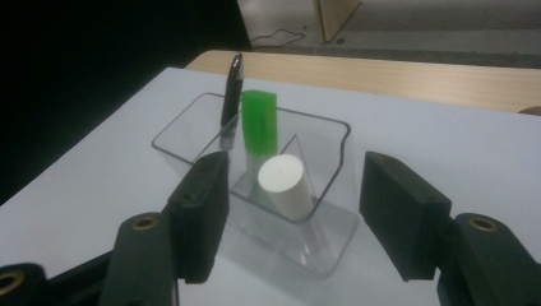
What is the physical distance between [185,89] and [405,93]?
1.067ft

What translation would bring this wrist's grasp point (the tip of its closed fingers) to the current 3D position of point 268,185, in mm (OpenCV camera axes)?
(-10, 12, 43)

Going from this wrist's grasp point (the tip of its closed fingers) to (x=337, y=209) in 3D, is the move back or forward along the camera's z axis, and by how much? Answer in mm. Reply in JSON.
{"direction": "forward", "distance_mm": 60}

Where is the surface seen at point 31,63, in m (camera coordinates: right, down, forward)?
(-0.690, -0.260, 0.795)

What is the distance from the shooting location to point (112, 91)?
99.3 centimetres

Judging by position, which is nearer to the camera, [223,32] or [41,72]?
[41,72]

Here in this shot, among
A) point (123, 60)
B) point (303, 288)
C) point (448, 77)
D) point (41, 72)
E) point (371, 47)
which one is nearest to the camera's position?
point (303, 288)

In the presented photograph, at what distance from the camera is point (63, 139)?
900mm

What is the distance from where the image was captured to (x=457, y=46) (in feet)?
4.60

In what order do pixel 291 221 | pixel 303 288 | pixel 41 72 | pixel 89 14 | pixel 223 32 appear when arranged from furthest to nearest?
pixel 223 32, pixel 89 14, pixel 41 72, pixel 303 288, pixel 291 221

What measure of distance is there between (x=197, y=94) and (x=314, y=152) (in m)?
0.29

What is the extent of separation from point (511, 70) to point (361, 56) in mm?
1370

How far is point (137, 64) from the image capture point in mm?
1048

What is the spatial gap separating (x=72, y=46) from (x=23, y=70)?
0.497 ft

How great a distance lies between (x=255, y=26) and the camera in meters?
2.28

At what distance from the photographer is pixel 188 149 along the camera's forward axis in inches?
8.73

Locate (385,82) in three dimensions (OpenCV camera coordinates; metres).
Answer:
(0.150, -0.091, 0.357)

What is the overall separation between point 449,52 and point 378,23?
1.797 ft

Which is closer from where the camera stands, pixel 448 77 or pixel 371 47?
pixel 448 77

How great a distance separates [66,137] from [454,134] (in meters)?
1.06

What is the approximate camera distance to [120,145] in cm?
39.5

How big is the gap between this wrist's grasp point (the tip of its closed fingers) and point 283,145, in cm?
8.0

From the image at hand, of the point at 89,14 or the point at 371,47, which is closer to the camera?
the point at 89,14

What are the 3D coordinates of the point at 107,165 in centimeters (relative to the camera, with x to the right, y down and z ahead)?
(-22.0, 1.7, 37.3)

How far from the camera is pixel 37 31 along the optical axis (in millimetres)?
791

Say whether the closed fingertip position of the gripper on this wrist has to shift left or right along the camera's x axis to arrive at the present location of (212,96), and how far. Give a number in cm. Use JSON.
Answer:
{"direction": "left", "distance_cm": 5.4}

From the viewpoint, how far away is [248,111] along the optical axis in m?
0.18
